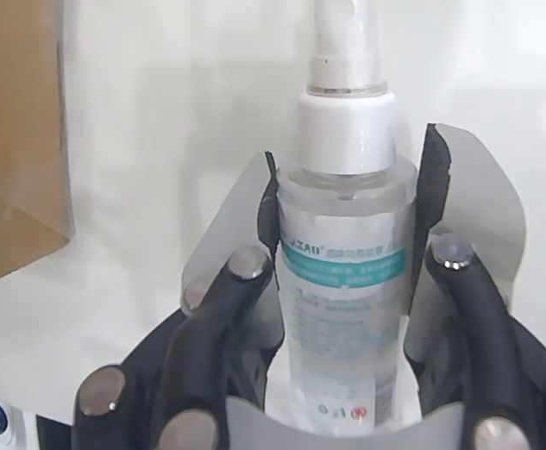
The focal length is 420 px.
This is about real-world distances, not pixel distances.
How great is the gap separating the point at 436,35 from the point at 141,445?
129 mm

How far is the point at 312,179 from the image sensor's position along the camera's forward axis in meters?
0.11

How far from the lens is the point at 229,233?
0.10 m

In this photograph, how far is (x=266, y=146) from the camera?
156mm

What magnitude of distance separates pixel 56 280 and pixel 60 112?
8.3 cm

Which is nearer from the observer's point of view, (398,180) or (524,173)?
(398,180)

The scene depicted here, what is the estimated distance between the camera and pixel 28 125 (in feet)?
0.49

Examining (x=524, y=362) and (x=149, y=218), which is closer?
(x=524, y=362)

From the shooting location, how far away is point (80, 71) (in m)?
0.17

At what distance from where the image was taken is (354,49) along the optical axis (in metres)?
0.09

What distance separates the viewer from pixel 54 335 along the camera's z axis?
0.722 feet

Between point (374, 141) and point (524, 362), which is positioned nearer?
point (524, 362)

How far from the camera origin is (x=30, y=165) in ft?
0.50

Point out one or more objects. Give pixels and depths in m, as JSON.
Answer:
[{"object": "spray", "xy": [344, 276], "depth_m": 0.108}]

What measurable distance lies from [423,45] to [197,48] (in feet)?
0.27

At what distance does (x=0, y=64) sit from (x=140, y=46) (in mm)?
45

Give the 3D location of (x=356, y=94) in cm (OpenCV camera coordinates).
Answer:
(1.8, -3.1, 9.6)

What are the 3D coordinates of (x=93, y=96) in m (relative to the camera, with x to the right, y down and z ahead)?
(-0.073, -0.051, 0.174)
